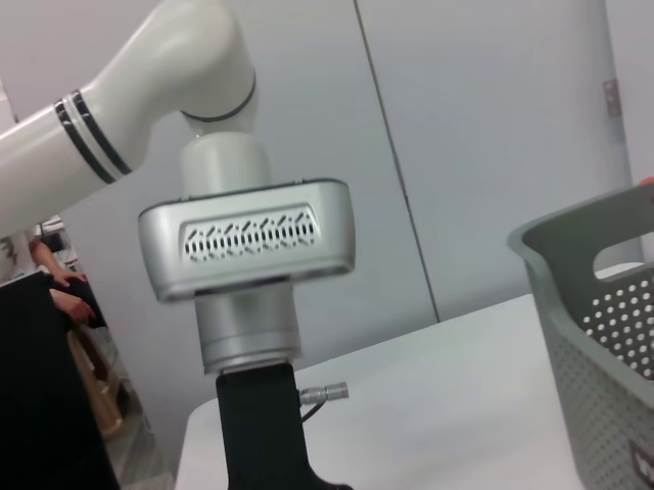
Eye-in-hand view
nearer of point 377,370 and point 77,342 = point 377,370
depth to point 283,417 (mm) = 362
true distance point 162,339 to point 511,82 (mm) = 528
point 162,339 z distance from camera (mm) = 782
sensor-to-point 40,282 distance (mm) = 638
